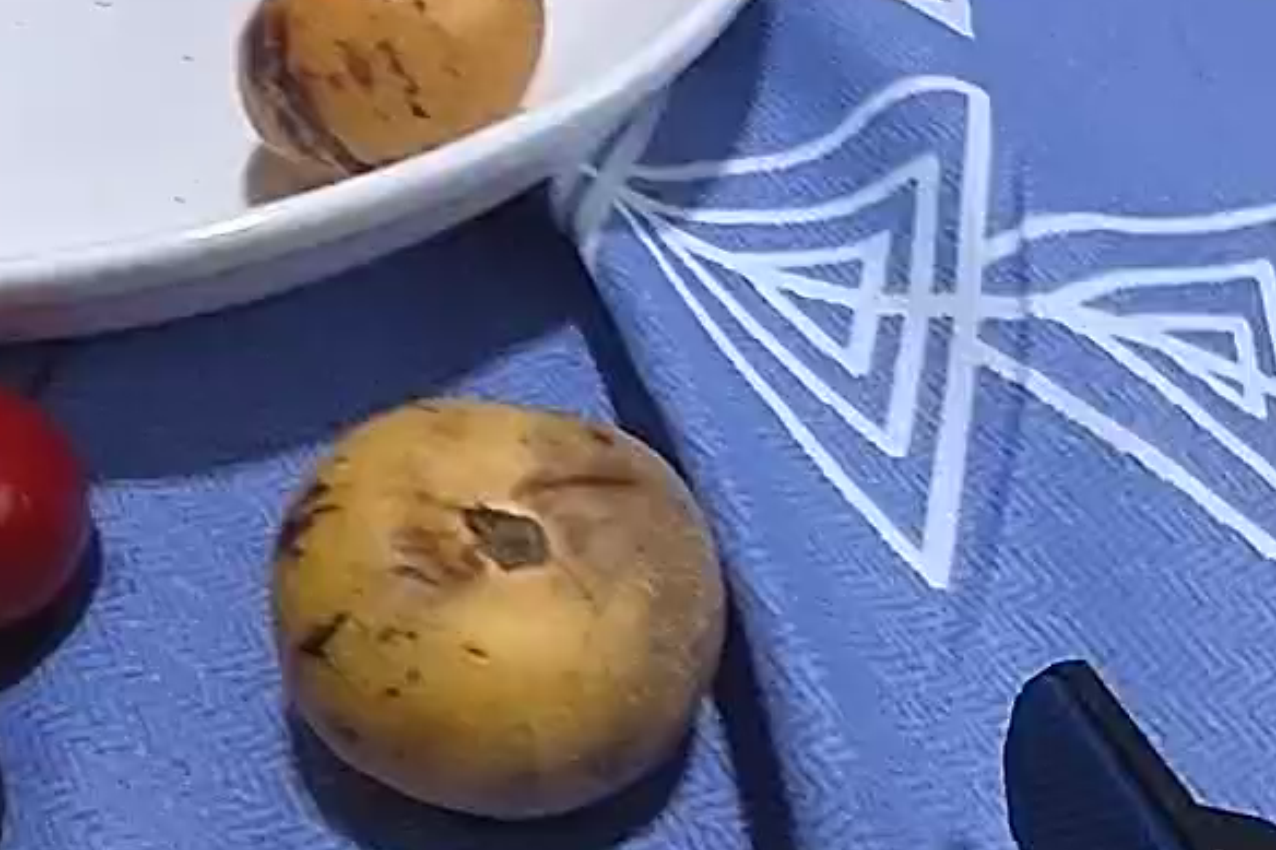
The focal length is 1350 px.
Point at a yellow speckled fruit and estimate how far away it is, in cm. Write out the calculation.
Position in the image: (499, 608)
Edges: (270, 578), (722, 645)
Size in the image = √((722 − 270)² + (645 − 578)²) = 457 px
True size ≈ 4.5 cm
Depth = focal length × true size / size in the image = 1350 × 4.5 / 457 = 13.3 cm
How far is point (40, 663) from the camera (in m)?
0.154
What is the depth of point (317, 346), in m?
0.191
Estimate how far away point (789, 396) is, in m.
0.177
